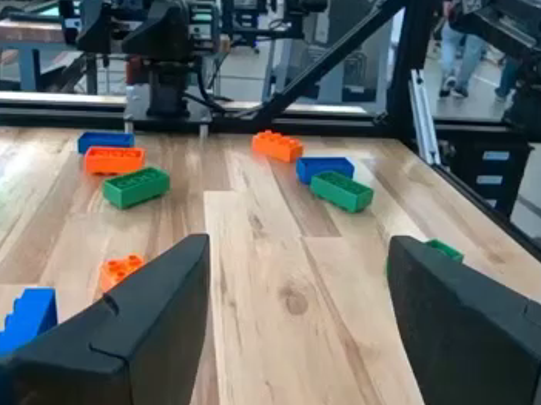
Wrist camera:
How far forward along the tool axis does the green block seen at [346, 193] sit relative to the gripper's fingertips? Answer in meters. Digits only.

0.405

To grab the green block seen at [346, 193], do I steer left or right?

right

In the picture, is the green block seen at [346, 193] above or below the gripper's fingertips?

above

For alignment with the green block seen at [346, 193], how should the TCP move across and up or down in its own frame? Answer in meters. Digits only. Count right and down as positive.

(0.078, 0.149)

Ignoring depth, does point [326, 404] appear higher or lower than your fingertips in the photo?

lower

